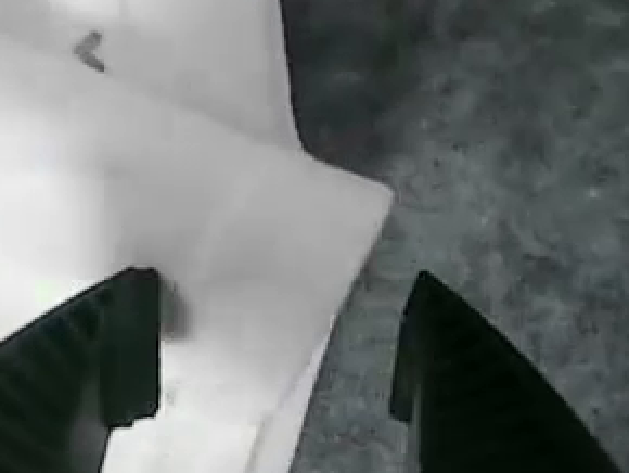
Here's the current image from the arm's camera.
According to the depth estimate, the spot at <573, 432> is 4.1 in from the camera.
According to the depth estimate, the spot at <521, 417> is 4.2 in from the camera.
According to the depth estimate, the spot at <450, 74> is 6.1 in from the camera.
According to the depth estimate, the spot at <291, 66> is 6.0 in from the camera.
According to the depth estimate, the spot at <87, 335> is 4.6 in from the camera.
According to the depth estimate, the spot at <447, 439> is 4.0 in from the camera.
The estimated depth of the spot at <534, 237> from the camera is 6.6 in.
